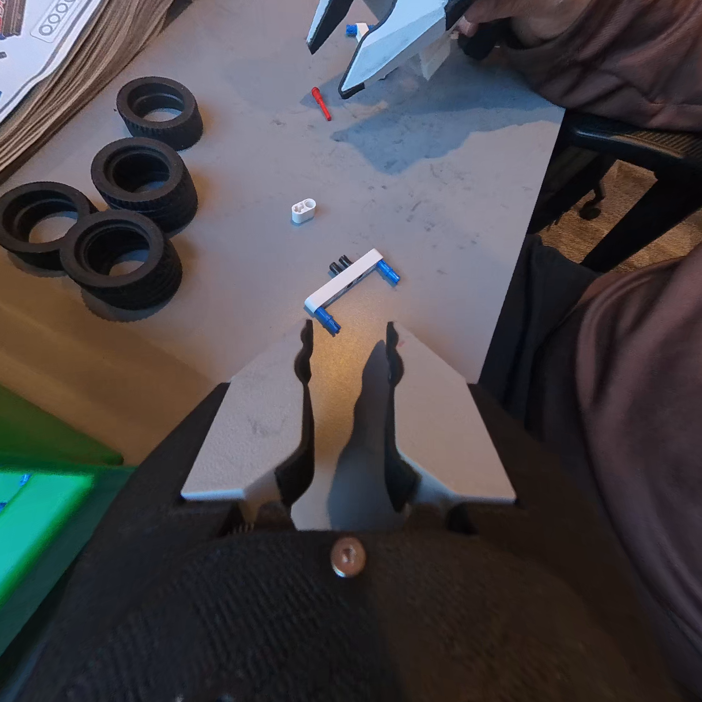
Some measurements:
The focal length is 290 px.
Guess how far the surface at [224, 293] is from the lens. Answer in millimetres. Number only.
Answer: 159
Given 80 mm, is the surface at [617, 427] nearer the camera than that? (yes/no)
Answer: no
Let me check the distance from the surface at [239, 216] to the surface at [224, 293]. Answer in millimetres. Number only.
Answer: 51
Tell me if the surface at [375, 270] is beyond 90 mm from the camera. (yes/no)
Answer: yes
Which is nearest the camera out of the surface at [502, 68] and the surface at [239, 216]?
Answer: surface at [239, 216]
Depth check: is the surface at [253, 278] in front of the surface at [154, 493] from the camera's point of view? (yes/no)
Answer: no
